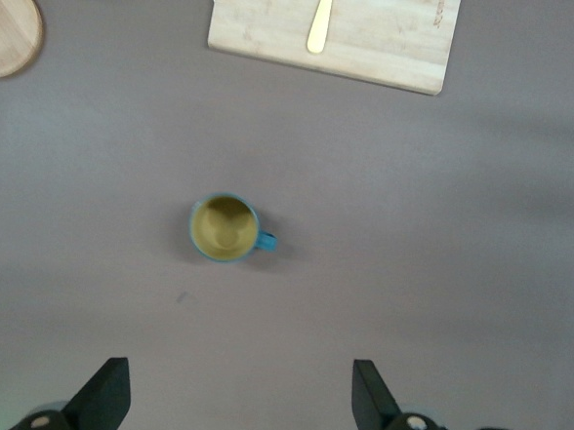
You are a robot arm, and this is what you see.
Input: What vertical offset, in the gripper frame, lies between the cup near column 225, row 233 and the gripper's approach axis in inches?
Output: Target offset 1.5 inches up.
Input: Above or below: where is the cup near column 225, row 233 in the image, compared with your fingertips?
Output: The cup near column 225, row 233 appears above the fingertips in the image.
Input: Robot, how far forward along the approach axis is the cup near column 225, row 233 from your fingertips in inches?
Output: I'd say 14.1 inches.
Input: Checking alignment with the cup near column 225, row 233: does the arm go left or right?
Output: Going by the photo, left.
